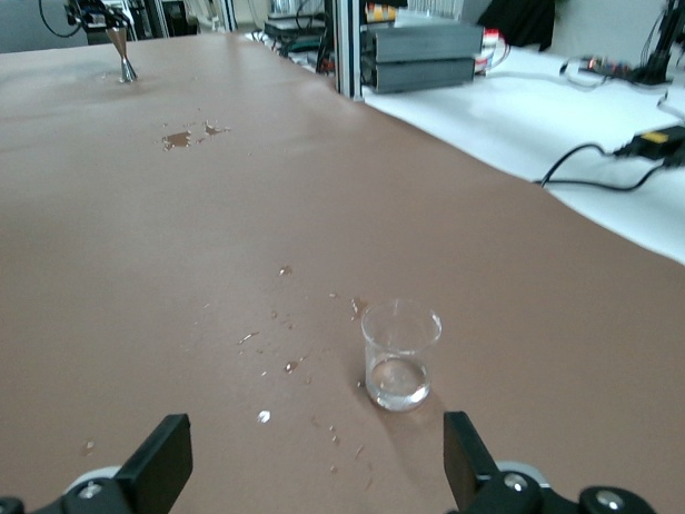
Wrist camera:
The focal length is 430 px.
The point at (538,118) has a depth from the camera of 80.6 cm.
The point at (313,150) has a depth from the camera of 67.8 cm.
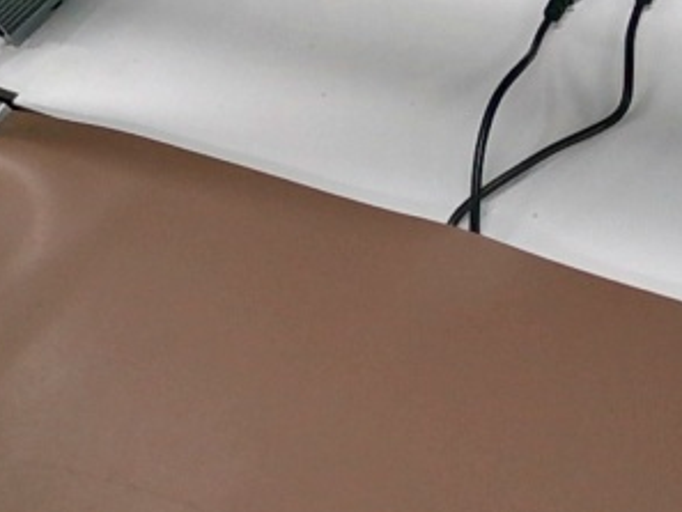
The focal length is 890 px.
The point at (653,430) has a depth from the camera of 43.6 cm.
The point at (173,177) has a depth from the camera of 66.3 cm.
